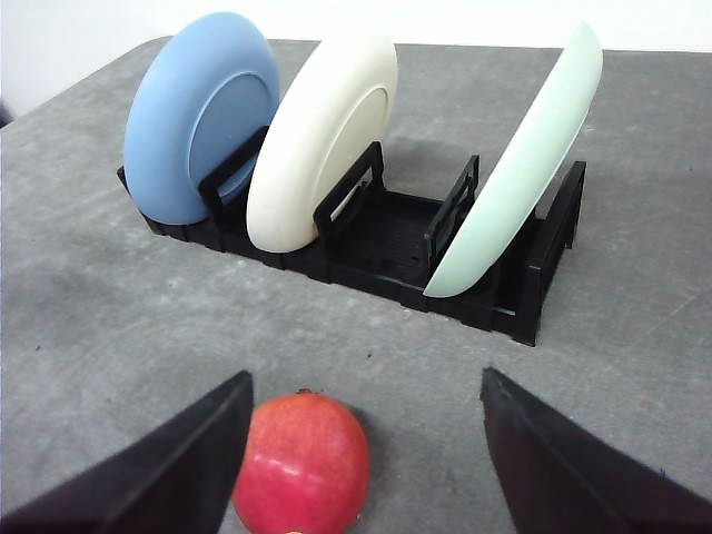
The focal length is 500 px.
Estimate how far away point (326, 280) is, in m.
0.43
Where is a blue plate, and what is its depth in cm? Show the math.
Position in the image: (208, 89)
Endpoints: (136, 203), (255, 27)
Size in the image = √((255 − 136)² + (203 − 27)²) = 212 px
Actual size ≈ 17.7 cm
Distance = focal length × actual size ÷ size in the image = 500 × 17.7 ÷ 212 = 41.7 cm
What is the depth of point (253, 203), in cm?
34.7
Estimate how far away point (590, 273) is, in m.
0.40
